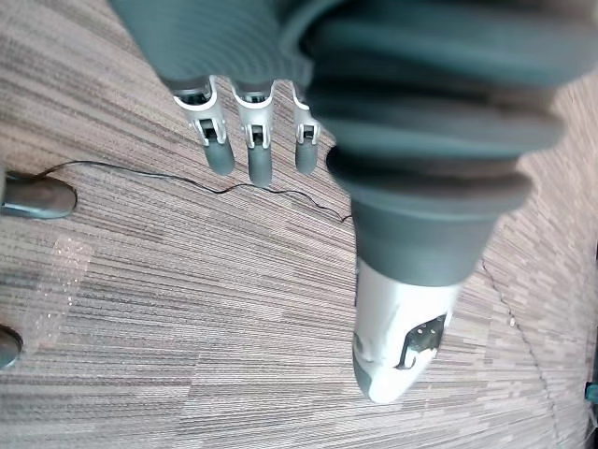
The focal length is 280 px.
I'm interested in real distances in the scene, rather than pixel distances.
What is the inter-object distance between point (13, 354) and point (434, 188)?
651mm

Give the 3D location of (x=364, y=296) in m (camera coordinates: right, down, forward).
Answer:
(0.016, 0.016, 0.073)

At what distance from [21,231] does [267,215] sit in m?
0.45

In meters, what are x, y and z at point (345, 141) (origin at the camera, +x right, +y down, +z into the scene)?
(0.008, -0.018, 0.055)

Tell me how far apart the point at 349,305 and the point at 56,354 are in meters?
0.69

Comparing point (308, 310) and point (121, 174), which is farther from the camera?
point (308, 310)

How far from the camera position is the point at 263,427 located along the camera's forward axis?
0.72 m

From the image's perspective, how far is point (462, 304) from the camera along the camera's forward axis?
130.0 centimetres

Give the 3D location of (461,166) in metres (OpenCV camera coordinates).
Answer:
(0.027, -0.011, 0.048)

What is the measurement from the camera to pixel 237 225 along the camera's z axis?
66.3cm

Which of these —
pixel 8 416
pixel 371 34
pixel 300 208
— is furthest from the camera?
pixel 300 208

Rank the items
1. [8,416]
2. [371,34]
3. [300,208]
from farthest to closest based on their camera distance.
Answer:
[300,208]
[8,416]
[371,34]

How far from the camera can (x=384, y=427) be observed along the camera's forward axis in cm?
99.0

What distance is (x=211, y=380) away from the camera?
0.64 metres

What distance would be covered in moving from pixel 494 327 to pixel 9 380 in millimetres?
1853

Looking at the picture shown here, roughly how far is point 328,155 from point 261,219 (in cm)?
64.0

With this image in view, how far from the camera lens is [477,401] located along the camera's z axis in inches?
55.44

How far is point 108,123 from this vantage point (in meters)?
0.52

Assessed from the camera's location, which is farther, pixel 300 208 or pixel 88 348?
pixel 300 208

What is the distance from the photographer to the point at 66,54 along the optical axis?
0.47 metres

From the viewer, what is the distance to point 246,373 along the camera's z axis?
2.251 feet

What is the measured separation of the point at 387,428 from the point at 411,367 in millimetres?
1164
